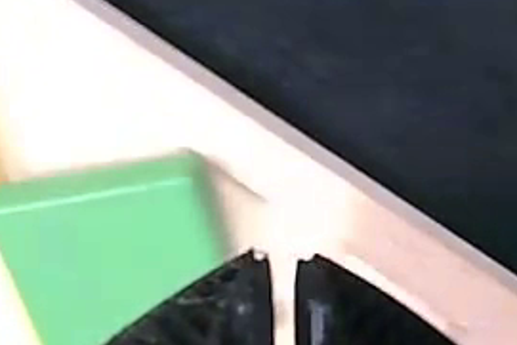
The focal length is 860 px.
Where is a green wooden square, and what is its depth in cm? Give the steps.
Location: (100, 244)
Opposite edges: (16, 286), (216, 196)
Apparent size = sqrt((216 - 16)^2 + (286 - 196)^2) = 219 px
True size ≈ 3.8 cm
Distance = focal length * true size / apparent size = 860 * 3.8 / 219 = 14.9 cm
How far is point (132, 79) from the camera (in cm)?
13.8
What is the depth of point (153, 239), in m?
0.14
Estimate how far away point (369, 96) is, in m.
0.14
